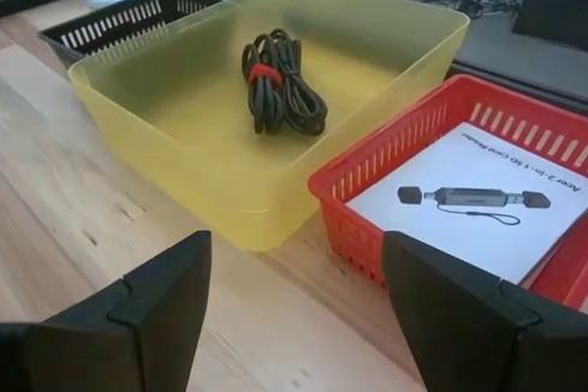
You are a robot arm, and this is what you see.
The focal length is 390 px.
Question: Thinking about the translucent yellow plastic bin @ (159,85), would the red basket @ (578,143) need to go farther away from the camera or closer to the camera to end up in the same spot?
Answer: Farther

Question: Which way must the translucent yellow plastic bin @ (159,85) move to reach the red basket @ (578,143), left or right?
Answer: Right

